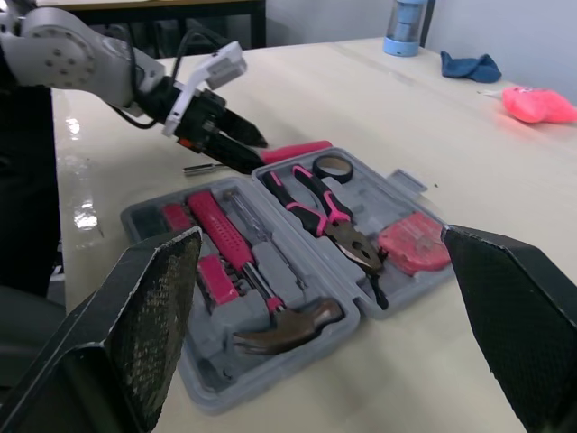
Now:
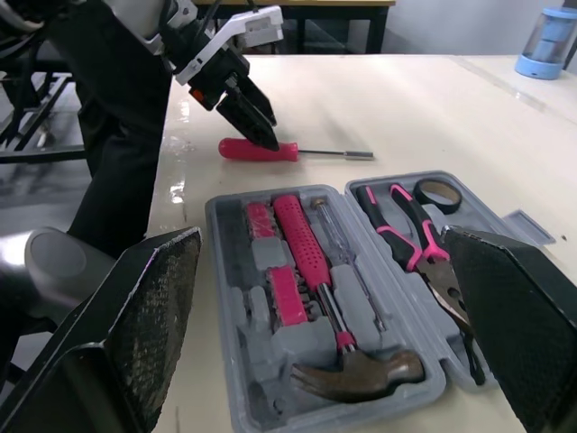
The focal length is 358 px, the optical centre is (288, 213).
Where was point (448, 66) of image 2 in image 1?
[327, 53]
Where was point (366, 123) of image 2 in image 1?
[262, 114]
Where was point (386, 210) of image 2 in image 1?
[291, 189]
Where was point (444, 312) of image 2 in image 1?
[352, 262]
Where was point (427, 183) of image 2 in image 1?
[323, 160]
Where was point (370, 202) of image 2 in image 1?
[276, 185]
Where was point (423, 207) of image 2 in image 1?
[322, 180]
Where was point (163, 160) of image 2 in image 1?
[63, 181]
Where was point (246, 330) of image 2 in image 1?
hidden
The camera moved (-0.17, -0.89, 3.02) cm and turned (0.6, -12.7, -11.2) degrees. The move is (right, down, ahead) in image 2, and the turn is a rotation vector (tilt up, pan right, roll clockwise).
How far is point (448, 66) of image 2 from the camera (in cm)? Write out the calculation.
In image 1: (327, 53)
Lens distortion: small
With the camera's turn undone = (327, 53) rotated by (-0.6, 12.7, 11.2) degrees = (442, 67)
Disparity in x = 442 - 448 = -6 px, too small to triangulate
Depth by eye: about 74.6 cm
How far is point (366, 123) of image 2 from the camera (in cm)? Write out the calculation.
In image 1: (262, 114)
Lens distortion: small
With the camera's turn undone = (262, 114) rotated by (-0.6, 12.7, 11.2) degrees = (361, 121)
Disparity in x = 361 - 366 = -5 px, too small to triangulate
Depth by eye: about 50.4 cm
